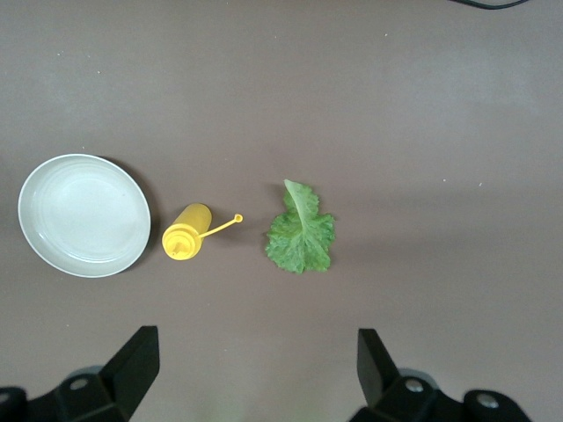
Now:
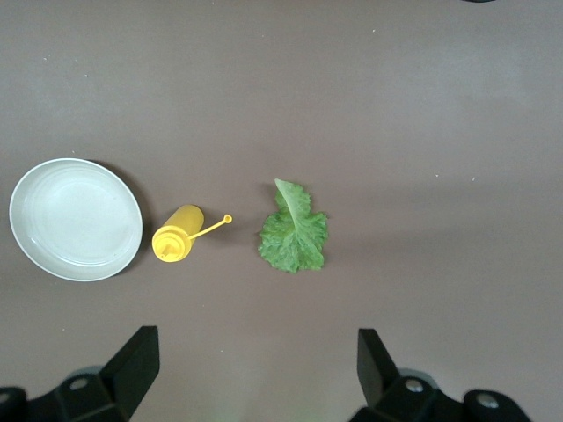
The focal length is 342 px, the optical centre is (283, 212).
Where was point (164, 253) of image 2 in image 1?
[174, 251]
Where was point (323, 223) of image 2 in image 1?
[330, 225]
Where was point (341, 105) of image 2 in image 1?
[352, 107]
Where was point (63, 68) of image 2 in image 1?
[76, 64]
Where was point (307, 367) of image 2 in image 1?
[310, 368]
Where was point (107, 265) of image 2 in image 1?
[114, 262]
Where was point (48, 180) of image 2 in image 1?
[58, 175]
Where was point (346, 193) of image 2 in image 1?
[353, 196]
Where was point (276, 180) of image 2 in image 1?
[286, 181]
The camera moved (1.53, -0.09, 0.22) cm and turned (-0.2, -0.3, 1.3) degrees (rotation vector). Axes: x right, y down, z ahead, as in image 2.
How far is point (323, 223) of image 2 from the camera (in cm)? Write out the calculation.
Same point in image 1: (330, 225)
Lens distortion: small
With the camera's turn undone = (330, 225) rotated by (0.2, 0.3, -1.3) degrees = (332, 223)
Parallax in x = 332 − 323 = 9 px, too small to triangulate
Estimated depth ≈ 56.4 cm
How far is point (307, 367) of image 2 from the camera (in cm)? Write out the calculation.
Same point in image 1: (310, 368)
Lens distortion: small
With the camera's turn undone = (310, 368) rotated by (0.2, 0.3, -1.3) degrees = (315, 366)
Parallax in x = 315 − 307 = 8 px, too small to triangulate
Estimated depth ≈ 63.7 cm
